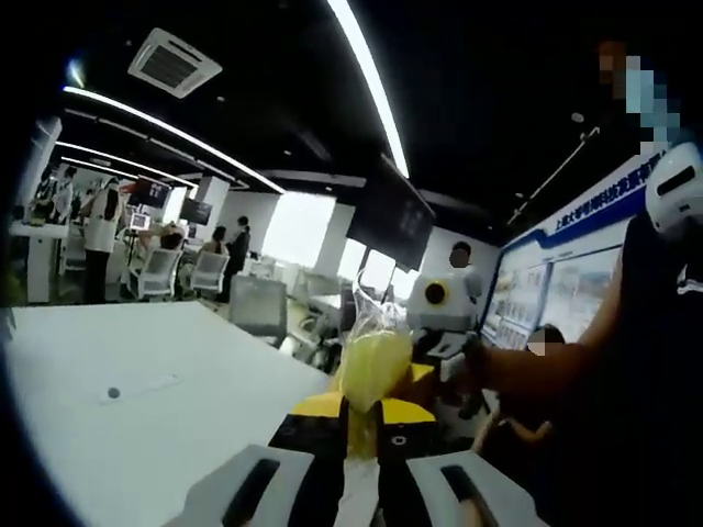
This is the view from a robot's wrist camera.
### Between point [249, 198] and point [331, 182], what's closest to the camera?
Point [331, 182].

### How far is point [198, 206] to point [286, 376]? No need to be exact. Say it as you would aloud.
Three hundred five centimetres.

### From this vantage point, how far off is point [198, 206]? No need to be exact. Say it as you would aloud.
Two hundred fifty-one centimetres.

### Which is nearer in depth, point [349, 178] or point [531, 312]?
Point [531, 312].

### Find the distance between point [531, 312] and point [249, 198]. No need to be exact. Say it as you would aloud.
Five hundred seventy-nine centimetres.

